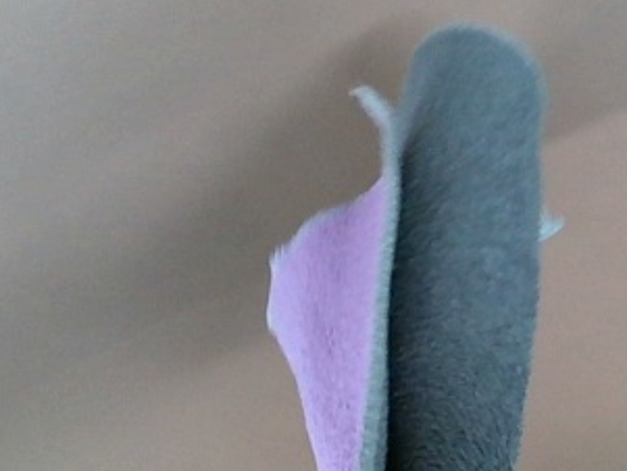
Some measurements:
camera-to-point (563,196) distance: 44 centimeters
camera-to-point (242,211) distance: 47 centimeters
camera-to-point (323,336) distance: 20 centimeters
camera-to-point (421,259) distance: 17 centimeters
